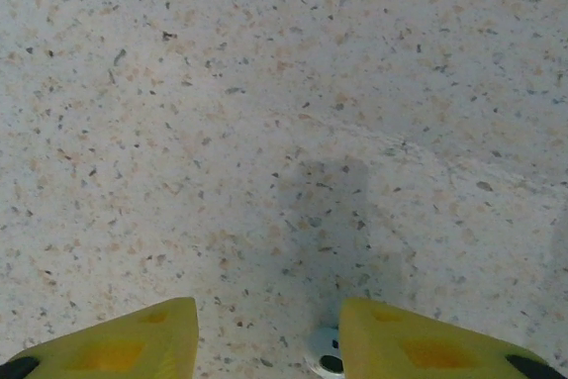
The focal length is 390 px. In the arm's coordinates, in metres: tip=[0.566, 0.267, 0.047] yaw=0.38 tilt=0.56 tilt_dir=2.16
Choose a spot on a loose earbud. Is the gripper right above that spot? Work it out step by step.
Loose earbud: at (325, 358)
Spot straight below the gripper: (278, 291)
Gap right in the image ≈ 0.014 m
Gap up in the image ≈ -0.019 m
Image right, in the arm's axes = (cos(yaw), sin(yaw)) = (cos(0.38), sin(0.38)) = (0.929, 0.371)
Image up, in the arm's axes = (-sin(yaw), cos(yaw)) = (-0.371, 0.929)
Move = gap right × image right + gap up × image up = 0.014 × (0.929, 0.371) + (-0.019) × (-0.371, 0.929) = (0.020, -0.012) m
Target = tip + move = (0.566, 0.267) + (0.020, -0.012) = (0.586, 0.255) m
Length of the move = √(0.020² + (-0.012)²) = 0.023 m
Lined up (within 0.02 m)? 0.023 ≥ 0.02, so no
